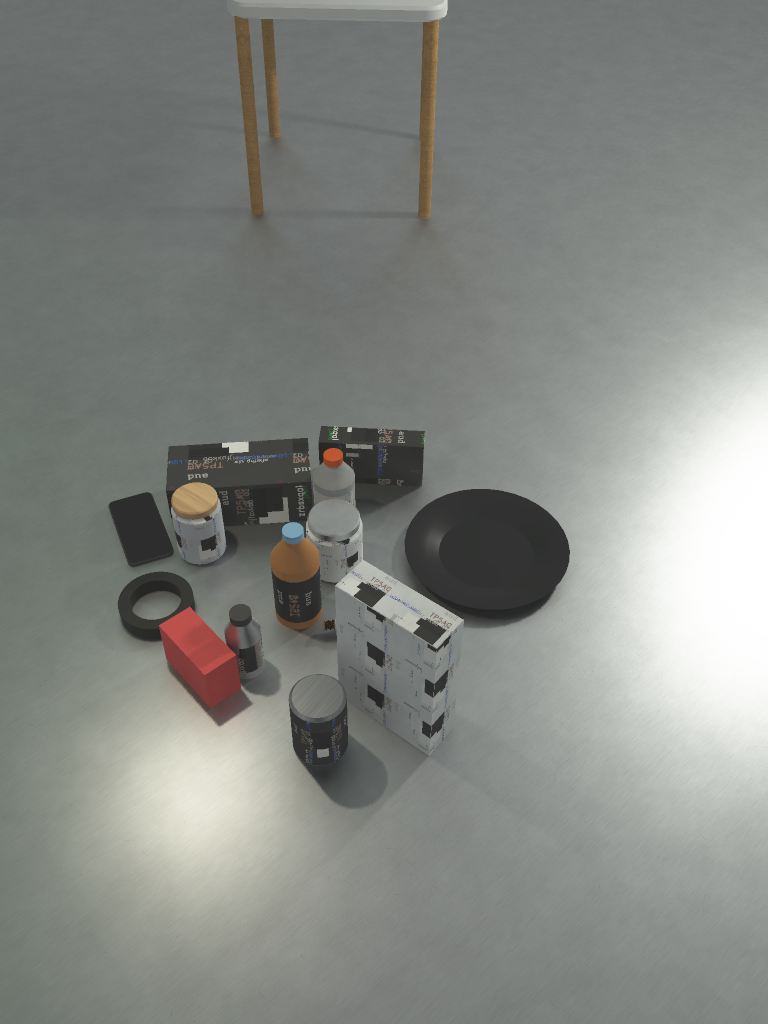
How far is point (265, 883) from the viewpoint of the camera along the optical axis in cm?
127.7

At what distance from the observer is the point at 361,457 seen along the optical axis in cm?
173.1

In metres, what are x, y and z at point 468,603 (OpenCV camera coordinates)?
(0.126, 0.136, 1.567)

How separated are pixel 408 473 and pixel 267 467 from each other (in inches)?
9.42

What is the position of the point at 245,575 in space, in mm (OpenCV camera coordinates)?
(-214, 98, 1626)

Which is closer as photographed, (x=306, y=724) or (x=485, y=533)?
(x=306, y=724)

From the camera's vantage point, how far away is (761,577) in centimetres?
163.3

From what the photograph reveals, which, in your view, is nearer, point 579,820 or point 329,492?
point 579,820

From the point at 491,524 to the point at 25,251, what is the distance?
125.2cm

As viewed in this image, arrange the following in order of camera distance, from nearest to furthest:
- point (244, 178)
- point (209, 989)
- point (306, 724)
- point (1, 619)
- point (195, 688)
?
1. point (209, 989)
2. point (306, 724)
3. point (195, 688)
4. point (1, 619)
5. point (244, 178)

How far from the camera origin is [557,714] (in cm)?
145.2

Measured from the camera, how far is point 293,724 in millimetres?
1349

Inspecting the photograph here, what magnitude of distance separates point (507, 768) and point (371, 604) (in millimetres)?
308

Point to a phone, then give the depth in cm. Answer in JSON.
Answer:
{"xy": [140, 529], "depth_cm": 168.2}

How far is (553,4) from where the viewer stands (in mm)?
3321

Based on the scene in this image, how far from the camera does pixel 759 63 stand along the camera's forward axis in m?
3.013

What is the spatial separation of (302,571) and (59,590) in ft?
1.327

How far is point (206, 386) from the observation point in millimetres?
1953
